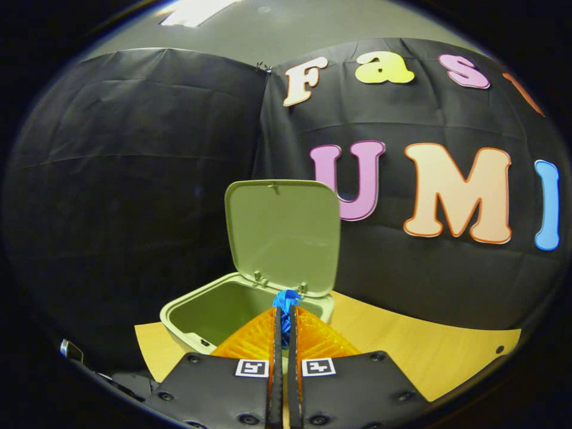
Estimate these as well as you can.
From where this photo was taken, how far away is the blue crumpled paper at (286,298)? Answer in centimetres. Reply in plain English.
From the lens, the blue crumpled paper at (286,298) is about 14.0 centimetres away.
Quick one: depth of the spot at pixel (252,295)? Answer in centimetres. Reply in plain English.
The range from the camera to the spot at pixel (252,295) is 33.5 centimetres.
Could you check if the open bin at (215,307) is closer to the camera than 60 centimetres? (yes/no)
Yes
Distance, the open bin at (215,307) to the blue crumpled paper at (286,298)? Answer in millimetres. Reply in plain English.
The segment joining the open bin at (215,307) and the blue crumpled paper at (286,298) has a length of 237 millimetres.
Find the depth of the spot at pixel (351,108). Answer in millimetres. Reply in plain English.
From where the picture was taken, the spot at pixel (351,108) is about 611 millimetres away.
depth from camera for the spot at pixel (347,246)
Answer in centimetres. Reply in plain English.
The spot at pixel (347,246) is at a depth of 69.6 centimetres.
